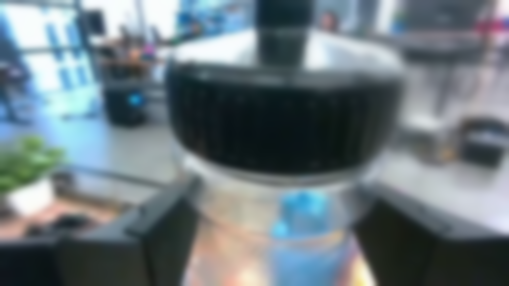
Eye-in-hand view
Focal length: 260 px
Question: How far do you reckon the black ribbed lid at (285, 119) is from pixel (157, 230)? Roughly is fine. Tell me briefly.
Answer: Approximately 0.04 m.

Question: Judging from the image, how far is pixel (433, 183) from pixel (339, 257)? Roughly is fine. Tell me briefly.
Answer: Around 2.48 m, point to point.

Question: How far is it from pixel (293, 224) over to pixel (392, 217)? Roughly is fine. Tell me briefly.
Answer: Somewhere around 0.03 m.

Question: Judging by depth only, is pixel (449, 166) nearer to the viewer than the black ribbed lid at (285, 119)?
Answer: no

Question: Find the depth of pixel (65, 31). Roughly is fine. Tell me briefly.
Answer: Pixel (65, 31) sits about 4.21 m away.

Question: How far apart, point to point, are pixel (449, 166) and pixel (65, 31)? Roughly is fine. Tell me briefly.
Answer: About 5.58 m apart.

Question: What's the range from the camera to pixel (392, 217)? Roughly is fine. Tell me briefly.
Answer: The depth is 0.07 m.

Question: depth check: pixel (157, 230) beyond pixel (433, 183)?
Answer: no

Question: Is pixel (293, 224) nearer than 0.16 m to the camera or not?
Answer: yes

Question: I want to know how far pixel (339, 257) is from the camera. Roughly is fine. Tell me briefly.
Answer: Looks like 0.08 m.

